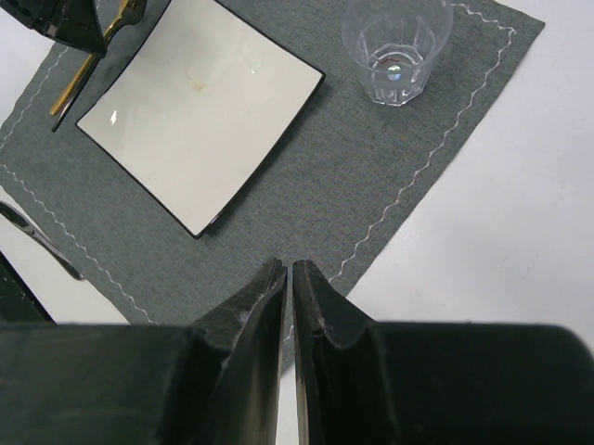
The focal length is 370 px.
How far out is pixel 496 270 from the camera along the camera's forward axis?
1.071 ft

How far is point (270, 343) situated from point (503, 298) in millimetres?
302

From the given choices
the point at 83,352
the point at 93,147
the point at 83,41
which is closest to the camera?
the point at 83,352

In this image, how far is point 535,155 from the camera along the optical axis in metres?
0.327

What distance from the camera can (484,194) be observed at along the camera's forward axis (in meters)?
0.334

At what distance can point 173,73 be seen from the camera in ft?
1.371

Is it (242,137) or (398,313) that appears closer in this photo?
(398,313)

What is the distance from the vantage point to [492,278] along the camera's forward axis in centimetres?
32.6

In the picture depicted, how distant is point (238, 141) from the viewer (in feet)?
1.276

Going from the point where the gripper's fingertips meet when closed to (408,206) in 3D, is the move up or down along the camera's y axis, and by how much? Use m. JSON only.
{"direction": "up", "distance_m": 0.032}

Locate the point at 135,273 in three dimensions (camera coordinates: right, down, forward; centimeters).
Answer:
(-18.4, 6.2, 41.7)

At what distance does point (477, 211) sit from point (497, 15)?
0.191 m

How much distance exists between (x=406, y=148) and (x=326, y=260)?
13.4cm

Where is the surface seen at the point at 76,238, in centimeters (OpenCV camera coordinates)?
(-26.7, 2.3, 44.1)

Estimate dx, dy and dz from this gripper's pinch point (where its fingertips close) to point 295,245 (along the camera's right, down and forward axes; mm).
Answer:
(3, 7, 225)

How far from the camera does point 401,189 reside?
1.159 feet

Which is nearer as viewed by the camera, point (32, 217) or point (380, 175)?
point (380, 175)

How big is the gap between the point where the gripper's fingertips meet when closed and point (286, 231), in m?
0.229

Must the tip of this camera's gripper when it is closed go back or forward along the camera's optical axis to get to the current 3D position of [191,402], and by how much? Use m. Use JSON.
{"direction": "back", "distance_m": 0.113}

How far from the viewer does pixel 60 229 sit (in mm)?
448

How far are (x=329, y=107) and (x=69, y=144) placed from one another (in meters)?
0.332

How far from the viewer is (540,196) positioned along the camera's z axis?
0.323m

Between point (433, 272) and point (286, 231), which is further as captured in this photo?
point (286, 231)

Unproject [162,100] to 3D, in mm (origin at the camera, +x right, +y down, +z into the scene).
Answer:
(-152, -137, 417)

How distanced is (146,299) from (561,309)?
1.350ft

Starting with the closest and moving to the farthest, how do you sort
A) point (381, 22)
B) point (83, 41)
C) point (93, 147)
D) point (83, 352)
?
point (83, 352) < point (381, 22) < point (83, 41) < point (93, 147)

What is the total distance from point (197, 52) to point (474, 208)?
0.340m
